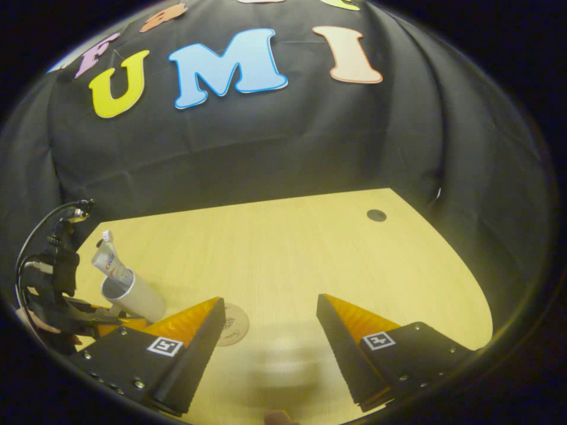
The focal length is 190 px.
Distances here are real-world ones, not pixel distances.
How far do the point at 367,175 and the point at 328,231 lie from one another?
0.993 ft

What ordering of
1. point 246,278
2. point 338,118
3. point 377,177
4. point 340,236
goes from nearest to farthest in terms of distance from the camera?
1. point 246,278
2. point 340,236
3. point 338,118
4. point 377,177

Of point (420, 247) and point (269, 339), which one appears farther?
point (420, 247)

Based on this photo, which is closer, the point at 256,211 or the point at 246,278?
the point at 246,278

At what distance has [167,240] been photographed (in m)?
0.39

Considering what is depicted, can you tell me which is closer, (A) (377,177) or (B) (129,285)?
(B) (129,285)

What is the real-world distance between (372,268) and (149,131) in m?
0.72

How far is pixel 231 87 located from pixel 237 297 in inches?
22.56

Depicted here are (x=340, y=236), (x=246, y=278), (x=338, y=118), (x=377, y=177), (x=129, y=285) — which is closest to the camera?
(x=129, y=285)

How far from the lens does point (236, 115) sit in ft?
1.49

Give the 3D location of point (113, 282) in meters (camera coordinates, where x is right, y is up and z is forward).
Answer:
(-0.221, -0.104, 0.156)

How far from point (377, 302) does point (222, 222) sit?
1.277 ft

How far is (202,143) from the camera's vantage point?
1.605 feet

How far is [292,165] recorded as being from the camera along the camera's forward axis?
0.54m

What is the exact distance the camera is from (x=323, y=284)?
278 mm

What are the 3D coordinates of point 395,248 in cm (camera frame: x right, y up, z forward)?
(22.8, -7.9, 33.0)

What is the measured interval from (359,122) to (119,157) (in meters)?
0.80

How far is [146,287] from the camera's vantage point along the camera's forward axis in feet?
0.67

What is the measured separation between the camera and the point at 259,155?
0.52 metres

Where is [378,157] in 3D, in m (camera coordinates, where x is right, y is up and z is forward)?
(0.304, 0.198, 0.528)

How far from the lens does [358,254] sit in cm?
32.9

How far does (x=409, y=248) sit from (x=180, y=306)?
17.28 inches

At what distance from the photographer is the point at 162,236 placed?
15.76 inches
